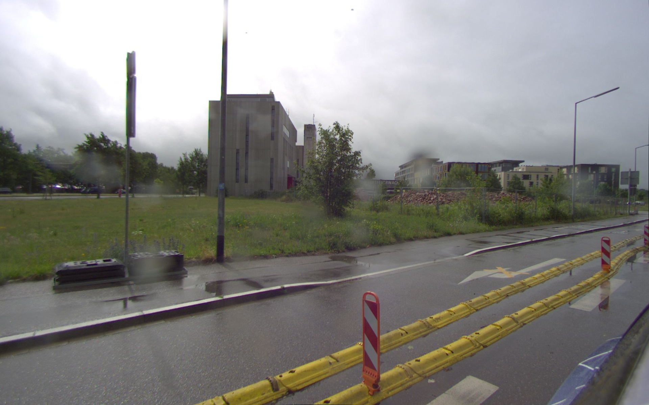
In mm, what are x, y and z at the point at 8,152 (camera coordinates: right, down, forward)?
(-59727, -8570, 64337)

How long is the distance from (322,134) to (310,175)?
7.83ft

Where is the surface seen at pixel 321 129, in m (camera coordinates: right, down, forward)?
(0.07, -3.74, 18.76)

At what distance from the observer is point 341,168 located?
21147mm

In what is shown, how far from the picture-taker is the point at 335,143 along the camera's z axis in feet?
59.4

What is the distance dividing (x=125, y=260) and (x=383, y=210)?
21.2m

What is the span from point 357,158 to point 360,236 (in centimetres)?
869

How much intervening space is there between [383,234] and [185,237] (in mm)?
6177

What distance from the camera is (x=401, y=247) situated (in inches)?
398

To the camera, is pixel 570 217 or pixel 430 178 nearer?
pixel 570 217

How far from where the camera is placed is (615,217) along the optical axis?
1178 inches

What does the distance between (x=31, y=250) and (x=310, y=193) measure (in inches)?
522

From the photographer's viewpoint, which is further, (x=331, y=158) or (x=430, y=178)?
(x=430, y=178)

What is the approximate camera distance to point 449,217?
18556mm

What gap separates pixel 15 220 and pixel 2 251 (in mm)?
12438

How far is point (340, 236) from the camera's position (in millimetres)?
9791

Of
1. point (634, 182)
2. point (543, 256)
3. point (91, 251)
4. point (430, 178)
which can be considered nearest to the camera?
point (91, 251)

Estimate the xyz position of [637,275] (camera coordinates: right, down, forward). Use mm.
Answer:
(6385, 1487, 6749)

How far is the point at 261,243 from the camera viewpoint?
29.2ft

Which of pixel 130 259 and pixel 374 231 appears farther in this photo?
pixel 374 231

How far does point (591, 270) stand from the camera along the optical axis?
23.8 feet

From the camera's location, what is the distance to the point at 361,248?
31.0 ft

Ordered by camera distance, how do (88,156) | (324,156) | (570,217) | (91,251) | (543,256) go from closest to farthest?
(91,251), (543,256), (324,156), (570,217), (88,156)
